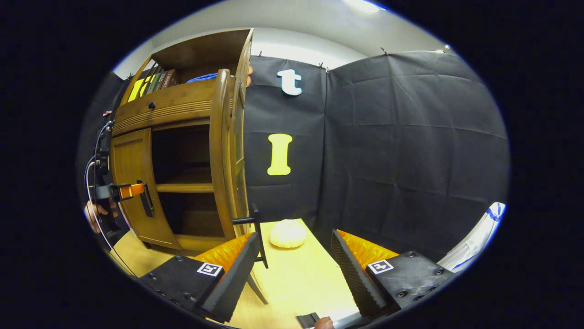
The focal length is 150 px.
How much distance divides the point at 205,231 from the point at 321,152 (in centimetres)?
97.2

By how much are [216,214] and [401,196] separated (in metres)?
1.01

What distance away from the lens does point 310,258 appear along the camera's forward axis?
509mm

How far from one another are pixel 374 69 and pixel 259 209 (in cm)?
135.3

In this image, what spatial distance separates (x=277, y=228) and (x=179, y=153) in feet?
2.21

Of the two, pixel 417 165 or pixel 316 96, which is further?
pixel 316 96

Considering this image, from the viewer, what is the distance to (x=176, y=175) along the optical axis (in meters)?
0.54

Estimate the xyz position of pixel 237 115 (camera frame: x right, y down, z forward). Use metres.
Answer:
(-0.185, -0.201, 0.440)

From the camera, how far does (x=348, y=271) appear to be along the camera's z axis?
7.7 cm

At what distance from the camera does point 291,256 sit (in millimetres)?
527

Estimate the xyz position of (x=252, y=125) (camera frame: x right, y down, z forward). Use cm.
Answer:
(-26.0, -31.1, 89.2)

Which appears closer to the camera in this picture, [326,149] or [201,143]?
[201,143]

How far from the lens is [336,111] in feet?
3.13

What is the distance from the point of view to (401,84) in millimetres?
497

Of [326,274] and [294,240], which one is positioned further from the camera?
[294,240]

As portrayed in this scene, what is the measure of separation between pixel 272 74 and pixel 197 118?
0.86 m

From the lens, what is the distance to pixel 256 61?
2.697 ft

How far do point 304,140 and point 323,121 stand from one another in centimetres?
24.9

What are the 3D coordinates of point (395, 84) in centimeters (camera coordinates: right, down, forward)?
(56.4, -52.4, 53.1)

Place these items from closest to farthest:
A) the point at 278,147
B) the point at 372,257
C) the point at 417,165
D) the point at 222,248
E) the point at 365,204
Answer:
the point at 372,257 < the point at 222,248 < the point at 417,165 < the point at 365,204 < the point at 278,147

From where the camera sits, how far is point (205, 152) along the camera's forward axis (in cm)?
66.6

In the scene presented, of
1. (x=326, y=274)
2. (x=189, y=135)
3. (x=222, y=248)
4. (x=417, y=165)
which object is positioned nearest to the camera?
(x=222, y=248)

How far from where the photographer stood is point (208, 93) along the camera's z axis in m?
0.31
